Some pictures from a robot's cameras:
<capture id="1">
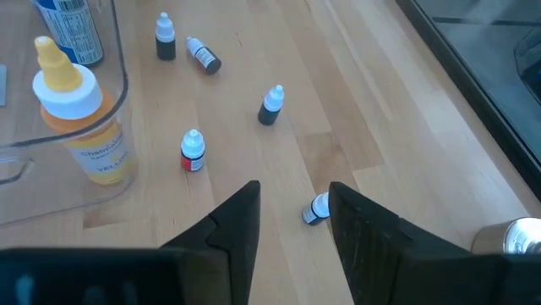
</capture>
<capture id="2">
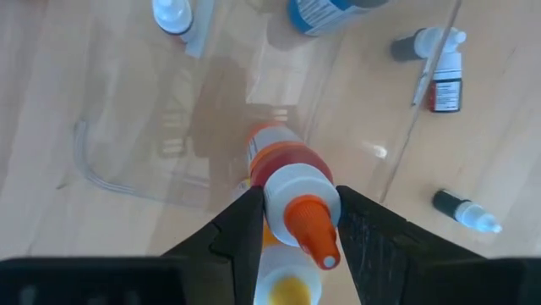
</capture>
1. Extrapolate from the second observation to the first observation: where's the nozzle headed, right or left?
left
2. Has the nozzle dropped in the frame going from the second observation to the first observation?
no
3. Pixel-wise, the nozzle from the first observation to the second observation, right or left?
right
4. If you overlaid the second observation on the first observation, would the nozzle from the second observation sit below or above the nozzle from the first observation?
below
